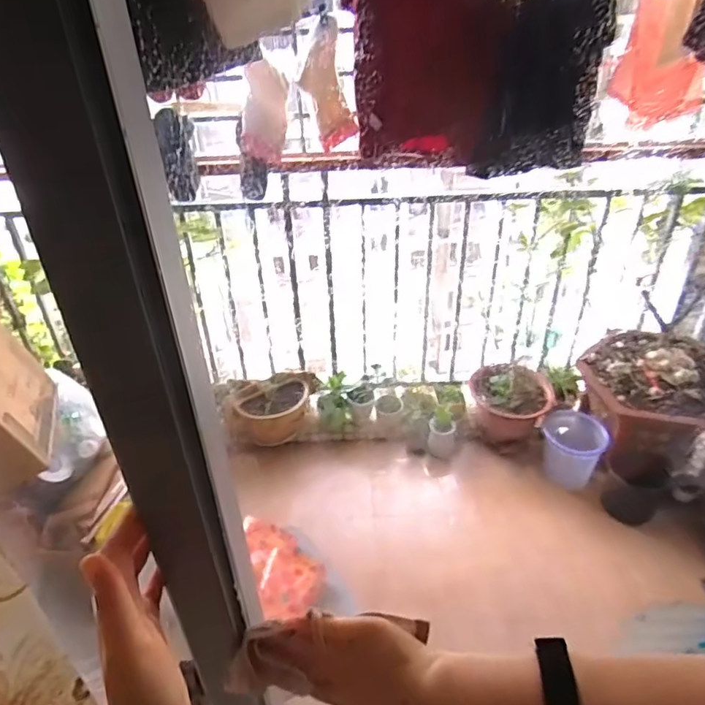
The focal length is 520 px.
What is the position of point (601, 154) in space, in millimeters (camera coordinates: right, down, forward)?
(876, -697, 1828)

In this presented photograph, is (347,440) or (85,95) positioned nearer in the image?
(85,95)

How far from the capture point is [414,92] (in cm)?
155.2

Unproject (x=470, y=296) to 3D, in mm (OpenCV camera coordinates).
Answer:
(466, -221, 2079)

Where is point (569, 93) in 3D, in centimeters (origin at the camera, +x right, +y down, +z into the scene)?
(67.0, -80.2, 159.8)

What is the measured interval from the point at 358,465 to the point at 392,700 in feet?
5.750

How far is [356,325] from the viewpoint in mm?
2155

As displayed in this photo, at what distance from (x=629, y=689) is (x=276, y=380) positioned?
6.128ft

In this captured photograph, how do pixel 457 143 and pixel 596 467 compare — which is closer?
pixel 457 143

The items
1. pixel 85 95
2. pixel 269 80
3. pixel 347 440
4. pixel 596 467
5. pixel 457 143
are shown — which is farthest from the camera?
pixel 347 440

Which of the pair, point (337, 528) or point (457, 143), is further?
point (337, 528)

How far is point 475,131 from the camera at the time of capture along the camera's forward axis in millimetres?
1675

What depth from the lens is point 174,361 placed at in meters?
0.298

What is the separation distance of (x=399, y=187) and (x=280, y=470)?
1.202m

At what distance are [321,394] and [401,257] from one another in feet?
2.141

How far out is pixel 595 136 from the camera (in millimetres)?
1696

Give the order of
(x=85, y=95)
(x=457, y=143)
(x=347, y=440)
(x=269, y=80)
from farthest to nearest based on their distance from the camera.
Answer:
(x=347, y=440) → (x=457, y=143) → (x=269, y=80) → (x=85, y=95)

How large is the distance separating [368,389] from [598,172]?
126.0 cm

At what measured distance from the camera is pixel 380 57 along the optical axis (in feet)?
4.946

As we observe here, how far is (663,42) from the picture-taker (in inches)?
53.61

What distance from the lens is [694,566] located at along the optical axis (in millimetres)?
1816

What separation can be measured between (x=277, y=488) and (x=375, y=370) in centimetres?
62.1

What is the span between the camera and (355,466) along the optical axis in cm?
215.2
